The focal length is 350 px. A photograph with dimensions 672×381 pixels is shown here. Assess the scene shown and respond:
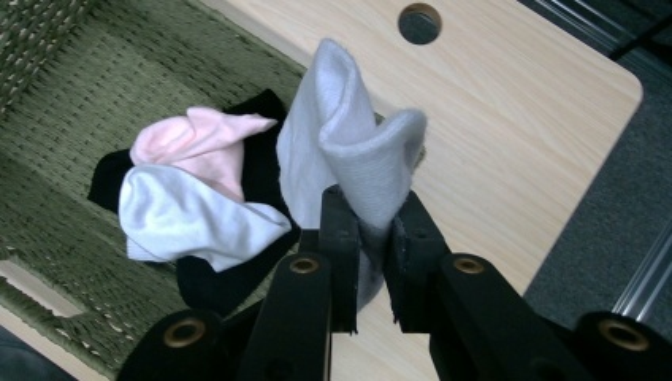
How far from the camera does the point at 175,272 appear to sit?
1.154 ft

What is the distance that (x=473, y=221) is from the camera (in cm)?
36.4

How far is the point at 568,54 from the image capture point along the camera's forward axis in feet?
1.242

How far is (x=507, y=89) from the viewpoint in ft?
1.229

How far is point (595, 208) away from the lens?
3.293 feet

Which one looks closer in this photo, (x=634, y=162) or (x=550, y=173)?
(x=550, y=173)

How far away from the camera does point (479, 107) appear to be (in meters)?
0.373

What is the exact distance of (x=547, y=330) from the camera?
54mm

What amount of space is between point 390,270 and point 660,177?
1.323 meters

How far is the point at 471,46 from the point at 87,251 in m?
0.463

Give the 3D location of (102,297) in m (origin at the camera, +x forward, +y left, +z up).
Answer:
(0.311, 0.212, -0.098)

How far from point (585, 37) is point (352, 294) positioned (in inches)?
52.74

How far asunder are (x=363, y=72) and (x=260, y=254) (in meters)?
0.222

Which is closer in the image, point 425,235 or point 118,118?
point 425,235

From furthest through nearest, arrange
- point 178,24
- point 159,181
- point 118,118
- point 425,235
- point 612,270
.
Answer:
point 612,270, point 118,118, point 178,24, point 159,181, point 425,235

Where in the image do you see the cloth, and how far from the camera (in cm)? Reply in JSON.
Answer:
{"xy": [349, 151], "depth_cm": 7.7}

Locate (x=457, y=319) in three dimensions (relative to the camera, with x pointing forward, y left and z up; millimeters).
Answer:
(62, -22, -24)

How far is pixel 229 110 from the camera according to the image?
14.26 inches
